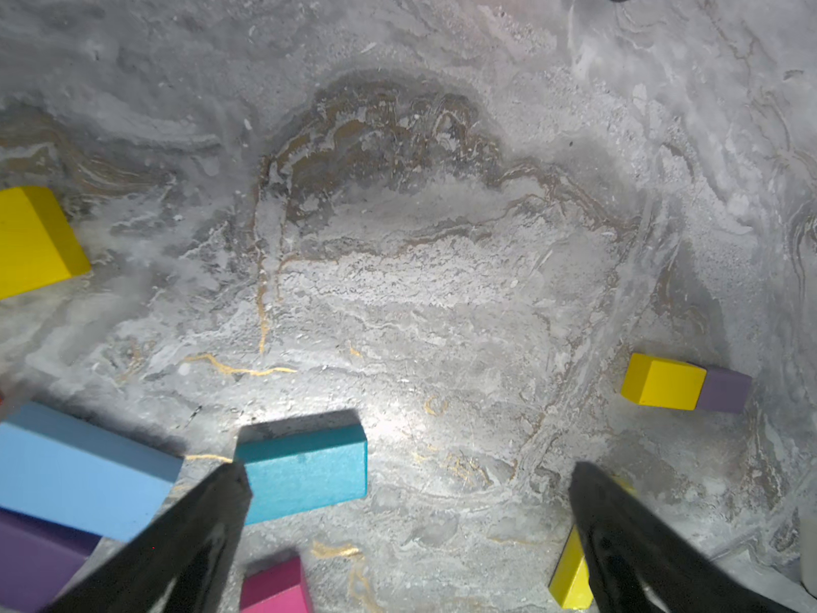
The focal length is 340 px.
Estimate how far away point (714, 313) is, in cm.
26.0
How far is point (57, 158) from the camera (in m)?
0.122
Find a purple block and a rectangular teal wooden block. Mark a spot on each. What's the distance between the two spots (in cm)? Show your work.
Purple block: pixel (727, 384), depth ≈ 25.5 cm
Rectangular teal wooden block: pixel (305, 471), depth ≈ 15.7 cm
Difference in the image plane ≈ 28.6 cm
Depth difference = 25.5 - 15.7 = 9.8 cm
Total distance = sqrt(difference in the image plane^2 + depth difference^2) = sqrt(28.6^2 + 9.8^2) = 30.2 cm
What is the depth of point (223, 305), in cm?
14.7
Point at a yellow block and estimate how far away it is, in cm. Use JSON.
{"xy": [2, 248], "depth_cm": 10.9}
